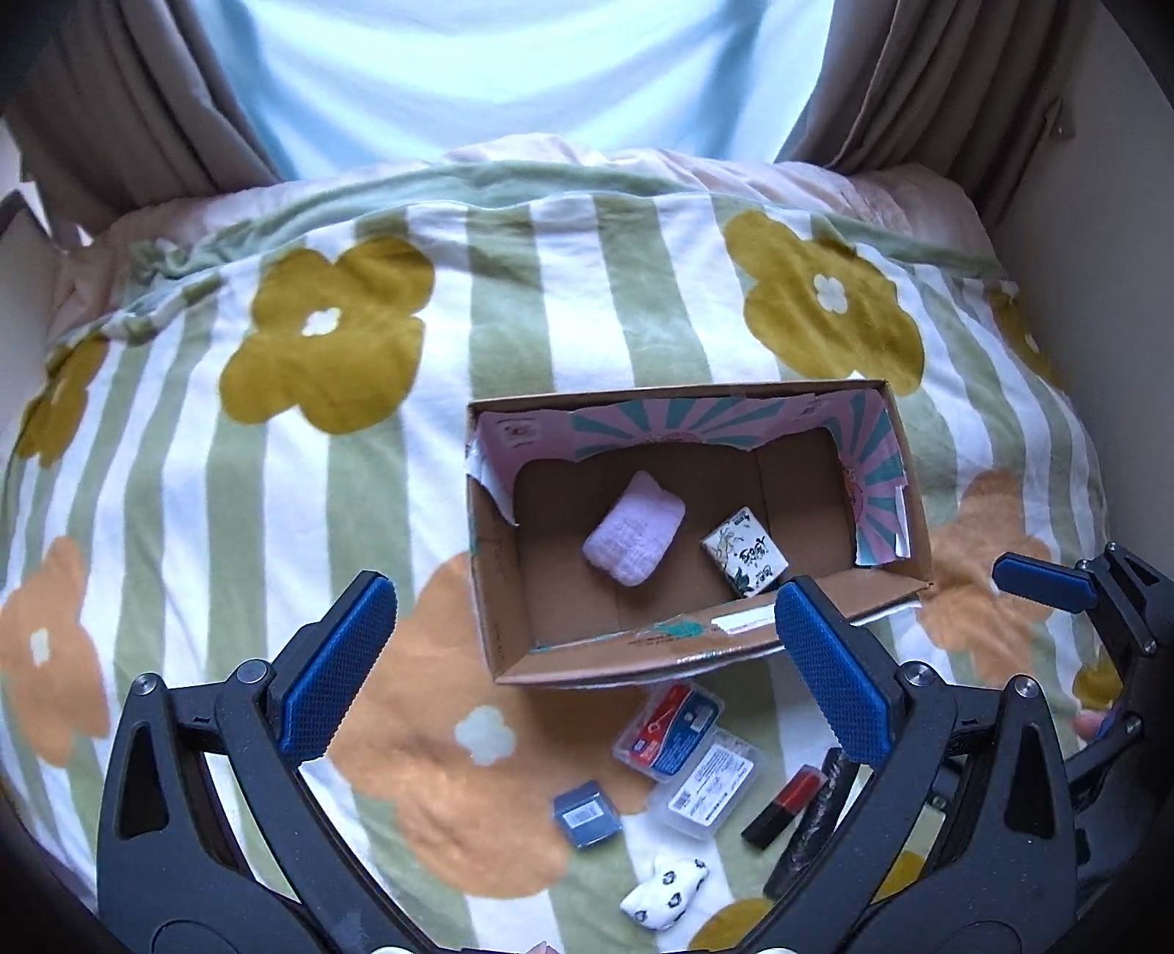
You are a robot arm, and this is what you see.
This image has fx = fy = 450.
The longest visible dimension of the pink fluffy towel is 3.0 inches.
A gripper closing on the pink fluffy towel needs an opening of about 2.0 inches.
Comparing the striped flower-print blanket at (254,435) and the small blue box, the smaller distance from the camera belongs to the small blue box.
